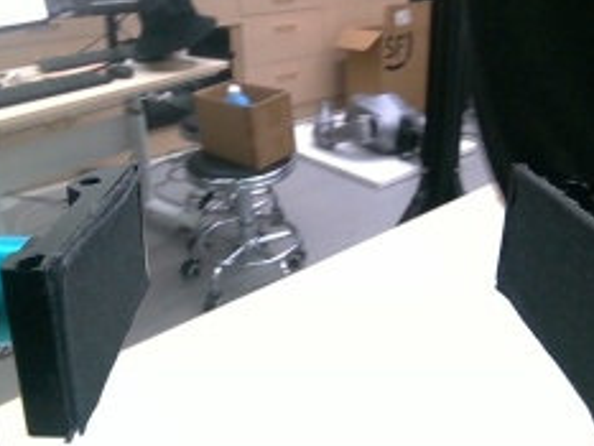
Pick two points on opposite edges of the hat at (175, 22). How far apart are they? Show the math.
Real size ≈ 22.5 cm
Edges: (141, 22), (215, 22)
Size in pixels = 215 − 141 = 74 px
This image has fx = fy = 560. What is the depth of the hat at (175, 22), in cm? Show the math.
Depth = focal length × real size ÷ size in pixels = 560 × 22.5 ÷ 74 = 170.3 cm
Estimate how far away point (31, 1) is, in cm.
163.9
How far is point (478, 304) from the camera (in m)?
0.543
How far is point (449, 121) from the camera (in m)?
1.608
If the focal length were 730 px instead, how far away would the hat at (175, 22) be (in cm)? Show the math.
Depth = focal length × real size ÷ size in pixels = 730 × 22.5 ÷ 74 = 222.0 cm
